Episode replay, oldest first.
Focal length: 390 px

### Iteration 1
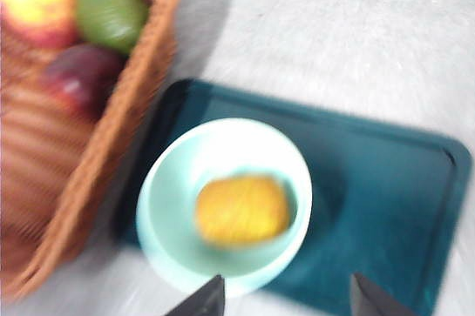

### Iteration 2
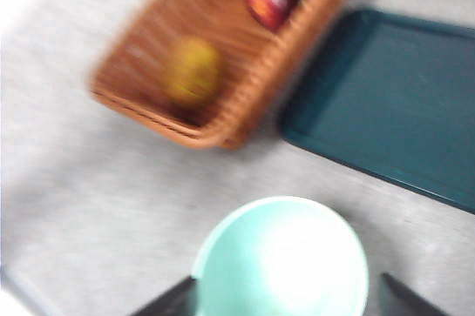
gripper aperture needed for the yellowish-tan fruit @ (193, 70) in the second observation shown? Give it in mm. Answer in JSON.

{"estimate_mm": 52}


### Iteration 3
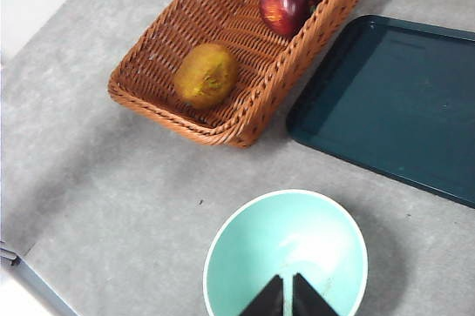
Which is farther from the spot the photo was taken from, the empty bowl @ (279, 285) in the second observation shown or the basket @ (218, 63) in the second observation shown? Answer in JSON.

{"estimate": "basket"}

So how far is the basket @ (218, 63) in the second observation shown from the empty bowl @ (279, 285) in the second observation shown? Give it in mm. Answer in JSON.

{"estimate_mm": 219}

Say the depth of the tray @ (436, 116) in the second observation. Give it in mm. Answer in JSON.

{"estimate_mm": 327}

